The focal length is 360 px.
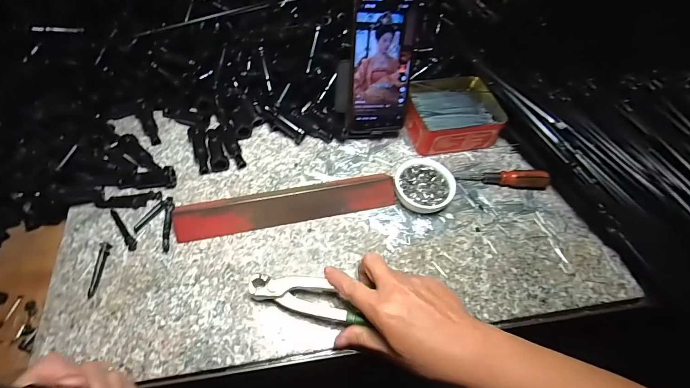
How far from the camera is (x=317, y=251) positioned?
405mm

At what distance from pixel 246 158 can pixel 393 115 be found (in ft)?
0.679

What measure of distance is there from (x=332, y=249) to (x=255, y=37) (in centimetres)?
32.5

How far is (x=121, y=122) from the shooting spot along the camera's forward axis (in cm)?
48.4

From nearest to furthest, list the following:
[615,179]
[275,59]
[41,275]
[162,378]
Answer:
[162,378]
[41,275]
[615,179]
[275,59]

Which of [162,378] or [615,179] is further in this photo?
[615,179]

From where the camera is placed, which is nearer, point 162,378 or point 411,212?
point 162,378

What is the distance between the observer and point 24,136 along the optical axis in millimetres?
401

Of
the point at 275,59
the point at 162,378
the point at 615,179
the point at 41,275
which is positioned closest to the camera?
the point at 162,378

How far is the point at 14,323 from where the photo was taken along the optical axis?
0.351m

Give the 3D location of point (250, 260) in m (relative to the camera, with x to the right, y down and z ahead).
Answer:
(-0.106, 0.074, 0.390)

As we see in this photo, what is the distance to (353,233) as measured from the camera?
42.2cm

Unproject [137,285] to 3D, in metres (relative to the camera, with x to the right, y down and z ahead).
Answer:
(-0.219, 0.096, 0.362)

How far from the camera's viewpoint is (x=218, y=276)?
376 millimetres

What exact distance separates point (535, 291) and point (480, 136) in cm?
21.0

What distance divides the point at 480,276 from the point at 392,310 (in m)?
0.158

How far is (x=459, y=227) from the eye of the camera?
0.442 metres

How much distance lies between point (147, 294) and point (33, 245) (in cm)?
17.4

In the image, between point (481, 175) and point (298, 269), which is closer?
point (298, 269)

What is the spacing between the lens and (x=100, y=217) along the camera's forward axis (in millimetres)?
400

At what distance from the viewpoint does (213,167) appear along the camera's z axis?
0.448 meters

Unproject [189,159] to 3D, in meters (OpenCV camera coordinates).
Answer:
(-0.206, -0.045, 0.458)

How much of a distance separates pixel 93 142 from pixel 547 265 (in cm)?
57.5
